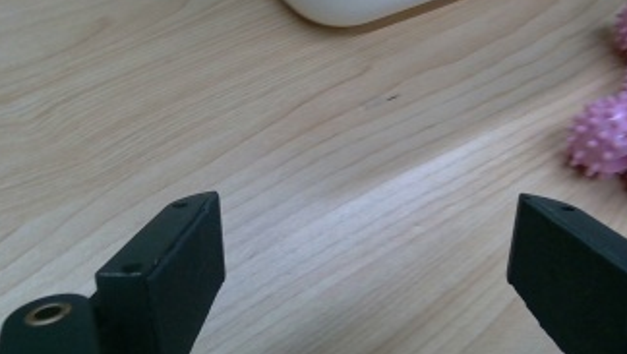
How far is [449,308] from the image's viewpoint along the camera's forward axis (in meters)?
0.140

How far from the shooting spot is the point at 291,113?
18.5cm

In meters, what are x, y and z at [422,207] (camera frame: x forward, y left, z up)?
(0.161, -0.042, -0.012)

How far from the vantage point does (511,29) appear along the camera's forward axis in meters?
0.219

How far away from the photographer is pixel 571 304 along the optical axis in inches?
2.87

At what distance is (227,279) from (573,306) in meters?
0.106

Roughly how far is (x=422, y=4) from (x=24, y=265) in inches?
8.53

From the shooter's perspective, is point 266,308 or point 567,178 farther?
point 567,178

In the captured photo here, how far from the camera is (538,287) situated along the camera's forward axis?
0.268 ft

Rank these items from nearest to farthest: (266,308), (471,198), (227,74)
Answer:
(266,308) → (471,198) → (227,74)

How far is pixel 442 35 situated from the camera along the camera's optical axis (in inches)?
8.48

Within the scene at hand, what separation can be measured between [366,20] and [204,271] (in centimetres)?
16.2

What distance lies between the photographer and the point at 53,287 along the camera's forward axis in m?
0.141

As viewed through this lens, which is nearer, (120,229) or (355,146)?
(120,229)

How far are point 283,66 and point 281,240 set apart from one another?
3.47 inches

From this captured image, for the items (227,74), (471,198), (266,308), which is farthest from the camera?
(227,74)

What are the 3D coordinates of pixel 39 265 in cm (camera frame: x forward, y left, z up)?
(14.5, 9.4, -3.1)

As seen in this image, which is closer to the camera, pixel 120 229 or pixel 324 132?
pixel 120 229

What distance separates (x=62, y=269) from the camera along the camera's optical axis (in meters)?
0.144

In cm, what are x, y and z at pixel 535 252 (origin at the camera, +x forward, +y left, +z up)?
(8.3, -4.5, -1.5)

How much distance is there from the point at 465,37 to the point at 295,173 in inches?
4.69

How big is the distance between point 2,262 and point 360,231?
0.409ft

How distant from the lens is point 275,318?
0.137 meters
